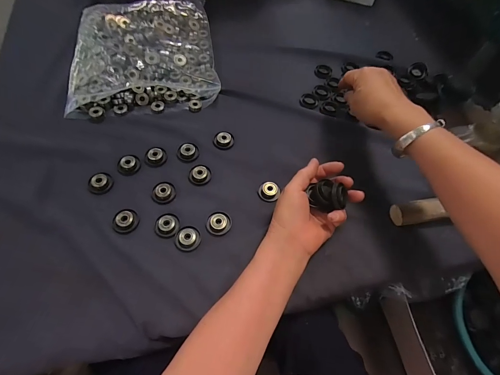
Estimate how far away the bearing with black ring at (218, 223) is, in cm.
37.9
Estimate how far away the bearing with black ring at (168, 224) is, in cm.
37.5
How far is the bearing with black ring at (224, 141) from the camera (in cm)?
44.6
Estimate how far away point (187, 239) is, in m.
0.362
